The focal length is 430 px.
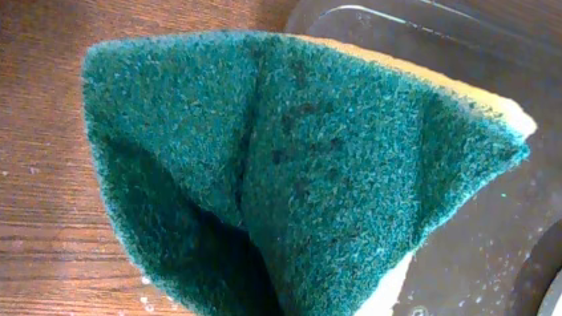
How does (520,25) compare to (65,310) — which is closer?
(65,310)

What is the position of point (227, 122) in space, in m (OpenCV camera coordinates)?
(-0.010, -0.006, 0.082)

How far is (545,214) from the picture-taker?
300mm

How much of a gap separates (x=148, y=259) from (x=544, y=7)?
32.6 centimetres

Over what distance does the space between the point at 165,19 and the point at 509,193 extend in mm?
248

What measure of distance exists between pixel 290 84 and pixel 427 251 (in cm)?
23.3

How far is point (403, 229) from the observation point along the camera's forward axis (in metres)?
0.075

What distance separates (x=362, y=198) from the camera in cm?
7.5

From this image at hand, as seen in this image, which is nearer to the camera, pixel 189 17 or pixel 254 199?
pixel 254 199

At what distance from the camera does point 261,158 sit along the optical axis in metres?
0.081

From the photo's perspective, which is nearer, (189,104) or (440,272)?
(189,104)

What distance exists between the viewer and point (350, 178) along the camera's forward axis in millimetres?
76

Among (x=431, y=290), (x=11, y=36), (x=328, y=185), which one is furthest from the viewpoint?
(x=431, y=290)

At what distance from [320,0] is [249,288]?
211 millimetres

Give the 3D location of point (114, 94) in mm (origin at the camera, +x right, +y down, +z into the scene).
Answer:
(-29, -11, 79)

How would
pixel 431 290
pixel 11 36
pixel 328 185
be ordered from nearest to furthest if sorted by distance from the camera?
1. pixel 328 185
2. pixel 11 36
3. pixel 431 290

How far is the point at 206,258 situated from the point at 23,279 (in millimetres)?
193

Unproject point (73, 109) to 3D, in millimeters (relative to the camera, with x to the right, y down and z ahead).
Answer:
(-106, -24, 231)

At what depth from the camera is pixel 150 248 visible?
78 mm

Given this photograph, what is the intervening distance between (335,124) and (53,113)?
19.7cm

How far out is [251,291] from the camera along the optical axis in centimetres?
8.1

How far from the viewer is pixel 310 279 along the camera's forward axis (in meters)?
0.075

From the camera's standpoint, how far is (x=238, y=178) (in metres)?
0.083
